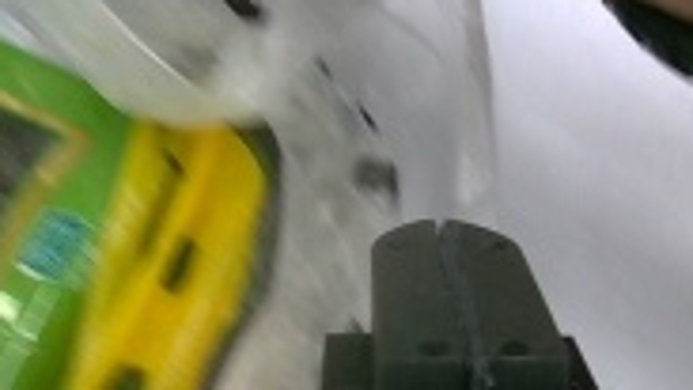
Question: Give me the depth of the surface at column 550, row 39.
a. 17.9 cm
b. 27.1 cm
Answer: b

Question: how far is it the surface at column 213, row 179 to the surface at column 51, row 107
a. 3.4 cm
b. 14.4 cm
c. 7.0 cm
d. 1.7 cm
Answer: a

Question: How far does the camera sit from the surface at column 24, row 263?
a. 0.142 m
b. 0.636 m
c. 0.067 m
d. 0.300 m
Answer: a

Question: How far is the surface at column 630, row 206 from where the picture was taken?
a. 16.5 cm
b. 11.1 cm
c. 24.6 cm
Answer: c

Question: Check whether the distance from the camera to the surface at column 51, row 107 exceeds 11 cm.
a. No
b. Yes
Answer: b

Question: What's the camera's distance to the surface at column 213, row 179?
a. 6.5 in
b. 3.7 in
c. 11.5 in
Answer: a

